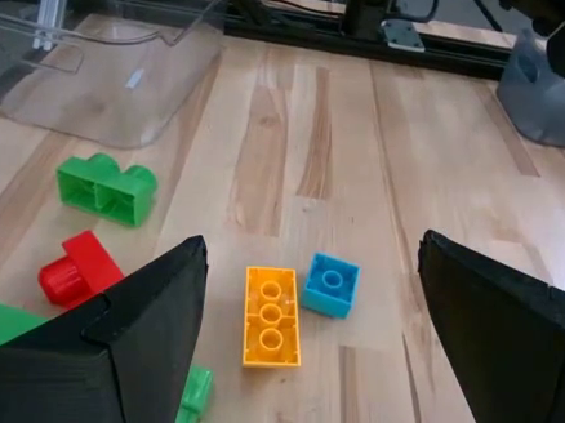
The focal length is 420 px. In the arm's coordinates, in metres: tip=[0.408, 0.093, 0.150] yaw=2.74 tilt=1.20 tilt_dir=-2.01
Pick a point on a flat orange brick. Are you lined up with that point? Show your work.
Flat orange brick: at (271, 314)
Where the gripper would land, going straight down: below the image
Error right in the image ≈ -0.004 m
Error up in the image ≈ 0.072 m
Image right, in the arm's axes = (cos(yaw), sin(yaw)) = (cos(2.74), sin(2.74)) = (-0.920, 0.391)
Image up, in the arm's axes = (-sin(yaw), cos(yaw)) = (-0.391, -0.920)
Move = error right × image right + error up × image up = -0.004 × (-0.920, 0.391) + 0.072 × (-0.391, -0.920) = (-0.024, -0.068) m
Target = tip + move = (0.408, 0.093) + (-0.024, -0.068) = (0.384, 0.025) m
Length of the move = √((-0.024)² + (-0.068)²) = 0.072 m
Lined up (within 0.02 m)? 0.072 ≥ 0.02, so no
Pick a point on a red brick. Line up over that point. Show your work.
Red brick: at (79, 268)
Where the gripper would land, going straight down: below the image
Error right in the image ≈ -0.119 m
Error up in the image ≈ 0.083 m
Image right, in the arm's axes = (cos(yaw), sin(yaw)) = (cos(2.74), sin(2.74)) = (-0.920, 0.391)
Image up, in the arm's axes = (-sin(yaw), cos(yaw)) = (-0.391, -0.920)
Move = error right × image right + error up × image up = -0.119 × (-0.920, 0.391) + 0.083 × (-0.391, -0.920) = (0.077, -0.123) m
Target = tip + move = (0.408, 0.093) + (0.077, -0.123) = (0.485, -0.030) m
Length of the move = √(0.077² + (-0.123)²) = 0.145 m
Lined up to begin with (within 0.02 m)? 0.145 ≥ 0.02, so no
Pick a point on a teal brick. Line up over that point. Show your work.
Teal brick: at (332, 283)
Where the gripper would land, going straight down: below the image
Error right in the image ≈ 0.036 m
Error up in the image ≈ 0.099 m
Image right, in the arm's axes = (cos(yaw), sin(yaw)) = (cos(2.74), sin(2.74)) = (-0.920, 0.391)
Image up, in the arm's axes = (-sin(yaw), cos(yaw)) = (-0.391, -0.920)
Move = error right × image right + error up × image up = 0.036 × (-0.920, 0.391) + 0.099 × (-0.391, -0.920) = (-0.072, -0.077) m
Target = tip + move = (0.408, 0.093) + (-0.072, -0.077) = (0.336, 0.016) m
Length of the move = √((-0.072)² + (-0.077)²) = 0.105 m
Lined up to begin with (within 0.02 m)? 0.105 ≥ 0.02, so no
